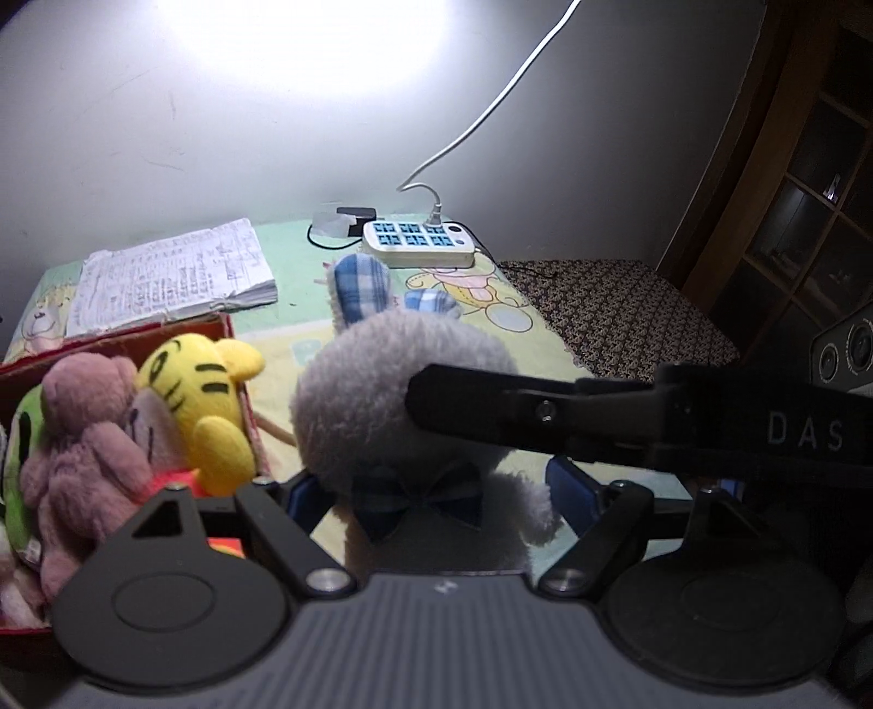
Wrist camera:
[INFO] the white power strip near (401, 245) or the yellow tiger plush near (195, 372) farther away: the white power strip
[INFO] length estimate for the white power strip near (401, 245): 6.7 in
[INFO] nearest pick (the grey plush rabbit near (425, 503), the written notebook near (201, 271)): the grey plush rabbit
